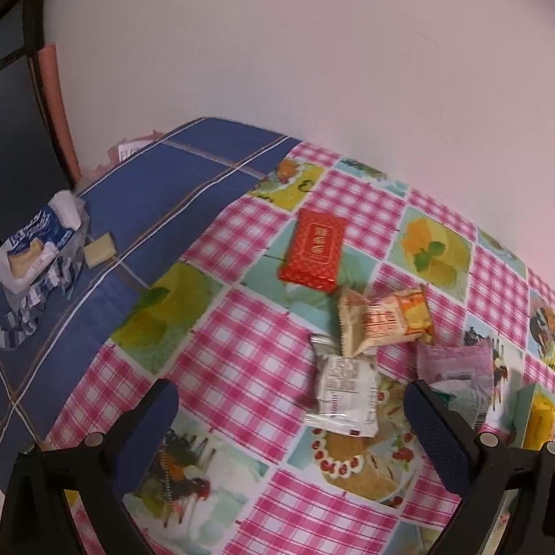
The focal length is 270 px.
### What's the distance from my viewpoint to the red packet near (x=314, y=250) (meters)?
~0.284 m

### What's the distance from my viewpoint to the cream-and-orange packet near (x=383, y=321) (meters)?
~0.223 m

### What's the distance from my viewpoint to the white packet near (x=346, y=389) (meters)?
~0.209 m

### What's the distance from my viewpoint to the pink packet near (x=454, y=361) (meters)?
~0.214 m

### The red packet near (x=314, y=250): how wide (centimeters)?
~5.6 cm

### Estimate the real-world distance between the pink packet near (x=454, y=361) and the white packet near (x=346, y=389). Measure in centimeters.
~10.8 cm

